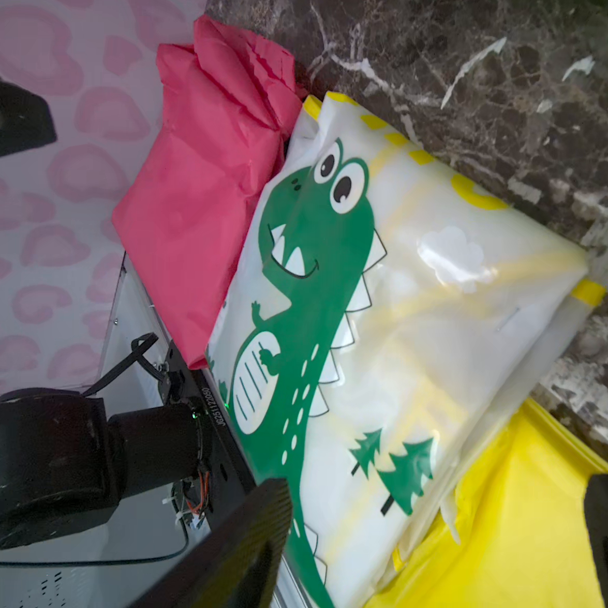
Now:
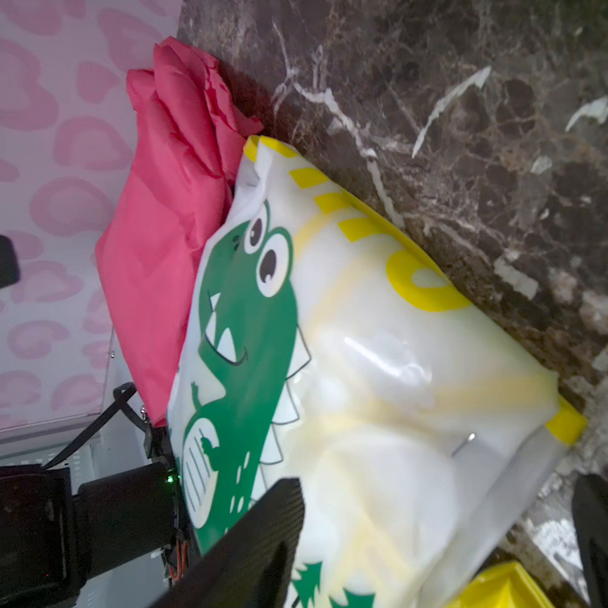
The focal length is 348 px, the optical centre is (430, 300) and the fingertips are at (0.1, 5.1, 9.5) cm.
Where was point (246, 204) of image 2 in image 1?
[303, 153]
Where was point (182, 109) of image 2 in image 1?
[231, 75]
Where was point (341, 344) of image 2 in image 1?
[413, 241]
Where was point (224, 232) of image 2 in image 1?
[283, 177]
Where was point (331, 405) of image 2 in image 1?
[400, 294]
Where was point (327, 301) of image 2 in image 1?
[401, 210]
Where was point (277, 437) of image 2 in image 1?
[350, 323]
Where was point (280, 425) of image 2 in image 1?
[354, 312]
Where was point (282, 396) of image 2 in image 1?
[357, 288]
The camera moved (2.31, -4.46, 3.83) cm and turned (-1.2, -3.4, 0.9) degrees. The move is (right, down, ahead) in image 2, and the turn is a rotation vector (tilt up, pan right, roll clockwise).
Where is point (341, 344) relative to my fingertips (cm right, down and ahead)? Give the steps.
Match in image 1: (413, 241)
Lens distortion: small
Without the rotation = (413, 241) rotated by (1.2, 3.4, -0.9) degrees = (433, 234)
Shift in y = 234 - 344 = -110 px
Pixels from centre = 234 - 300 = -66 px
Depth = (focal length * move down - pixels from centre * move ahead) / shift = (348 * (-4.46) - (-66) * 3.83) / (-110) = (-1552.08 - (-252.78)) / (-110) = -1299.3 / (-110) = 11.8 cm
Right of the camera = (x - centre x) * depth / focal length = (341 - 430) * 11.8 / 348 = -3.0 cm
Down from the camera = (y - centre y) * depth / focal length = (344 - 300) * 11.8 / 348 = 1.5 cm
From the fingertips = (right, down, depth) - fingertips = (-3.0, 1.5, 11.8) - (0.1, 5.1, 9.5) = (-3.1, -3.6, 2.3) cm
Between the fingers? no
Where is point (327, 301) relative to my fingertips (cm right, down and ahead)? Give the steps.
Match in image 1: (401, 210)
Lens distortion: small, but non-square pixels can throw off triangulation
Depth by eye ~ 12.0 cm
Right of the camera = (x - centre x) * depth / focal length = (327 - 430) * 12.0 / 348 = -3.6 cm
Down from the camera = (y - centre y) * depth / focal length = (301 - 300) * 12.0 / 348 = 0.0 cm
From the fingertips = (right, down, depth) - fingertips = (-3.6, 0.0, 12.0) - (0.1, 5.1, 9.5) = (-3.7, -5.1, 2.5) cm
Between the fingers? no
